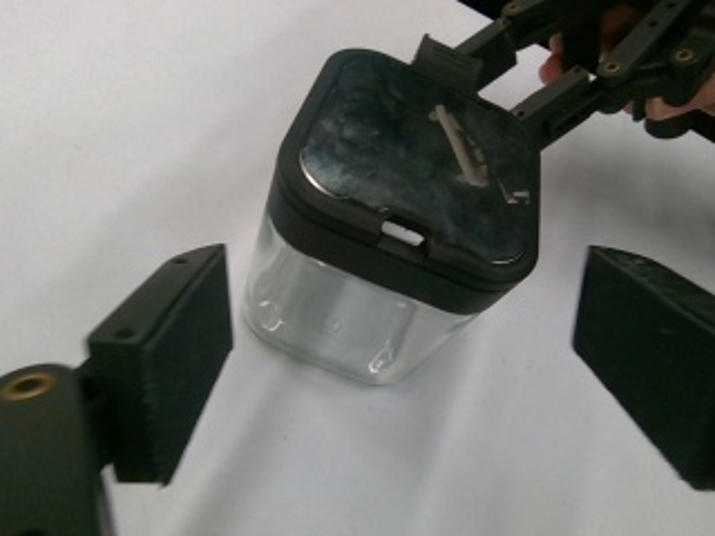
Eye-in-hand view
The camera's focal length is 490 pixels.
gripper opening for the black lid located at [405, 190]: 2.8 inches.
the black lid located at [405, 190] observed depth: 4.9 inches.
